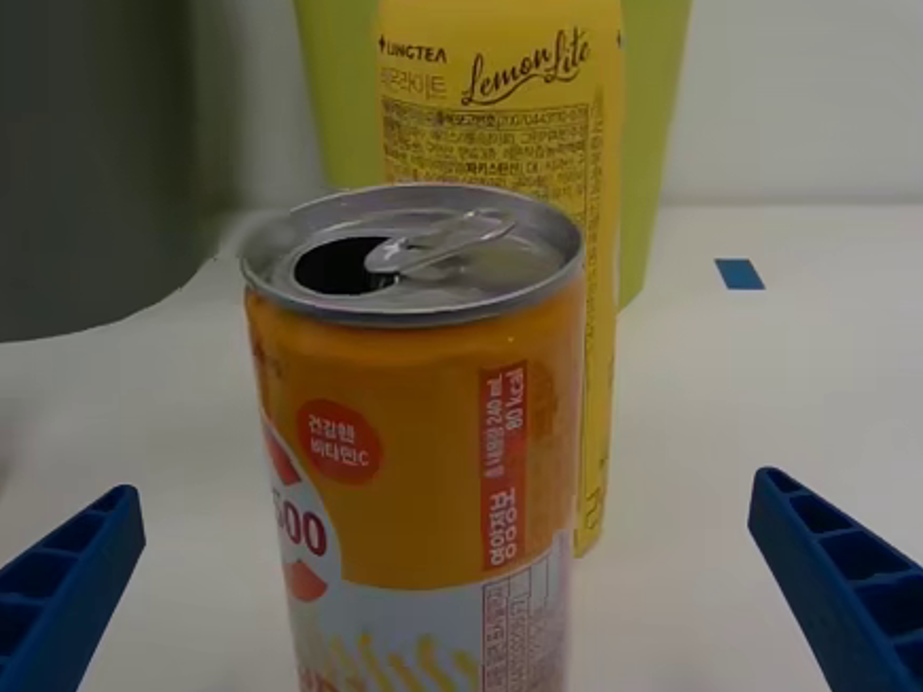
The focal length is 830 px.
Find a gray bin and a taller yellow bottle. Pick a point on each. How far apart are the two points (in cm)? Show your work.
Gray bin: at (68, 77), depth ≈ 34.2 cm
Taller yellow bottle: at (498, 43), depth ≈ 17.5 cm
Offset in the image plane ≈ 17.1 cm
Depth offset = 34.2 - 17.5 = 16.7 cm
Distance = sqrt(offset in the image plane^2 + depth offset^2) = sqrt(17.1^2 + 16.7^2) = 23.9 cm
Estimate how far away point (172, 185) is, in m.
0.409
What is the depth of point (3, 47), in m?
0.323
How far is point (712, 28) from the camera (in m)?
0.480
